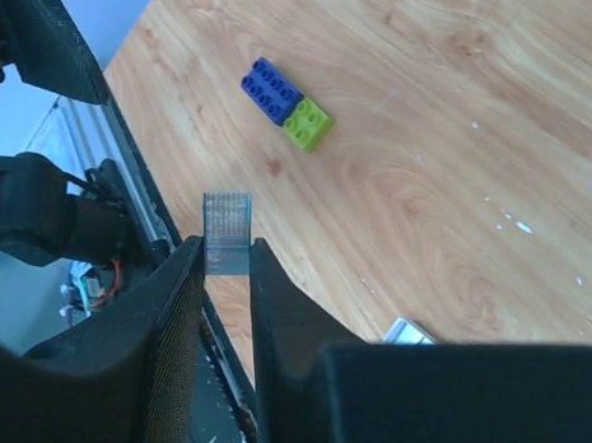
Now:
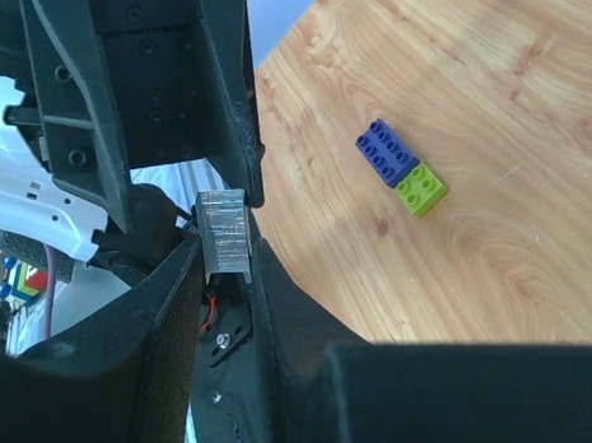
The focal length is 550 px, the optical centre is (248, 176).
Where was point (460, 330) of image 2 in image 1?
[355, 257]
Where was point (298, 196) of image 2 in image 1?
[191, 146]
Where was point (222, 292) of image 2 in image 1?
[125, 254]
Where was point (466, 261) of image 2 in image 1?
[356, 189]
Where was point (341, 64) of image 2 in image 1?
[221, 5]
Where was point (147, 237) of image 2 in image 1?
[26, 208]
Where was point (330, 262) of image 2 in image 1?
hidden
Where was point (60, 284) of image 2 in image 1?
out of view
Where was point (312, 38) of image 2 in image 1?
out of view
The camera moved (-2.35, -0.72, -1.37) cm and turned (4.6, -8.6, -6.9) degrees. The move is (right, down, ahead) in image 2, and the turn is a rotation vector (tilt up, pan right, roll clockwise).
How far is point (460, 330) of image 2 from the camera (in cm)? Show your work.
In image 1: (355, 257)
Lens distortion: small
Without the rotation = (355, 257) rotated by (-4.6, 8.6, 6.9) degrees = (432, 325)
Disparity in x = 432 - 460 = -28 px
Pixels from centre = 432 - 248 = 184 px
Depth = (focal length * move right - pixels from centre * move ahead) / disparity = (550 * (-2.35) - 184 * (-1.37)) / (-28) = (-1292.5 - (-252.08)) / (-28) = -1040.42 / (-28) = 37.2 cm
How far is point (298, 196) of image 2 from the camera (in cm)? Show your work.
In image 1: (191, 146)
Lens distortion: small
Without the rotation = (191, 146) rotated by (-4.6, 8.6, 6.9) degrees = (275, 189)
Disparity in x = 275 - 298 = -23 px
Pixels from centre = 275 - 248 = 27 px
Depth = (focal length * move right - pixels from centre * move ahead) / disparity = (550 * (-2.35) - 27 * (-1.37)) / (-23) = (-1292.5 - (-36.99)) / (-23) = -1255.51 / (-23) = 54.6 cm
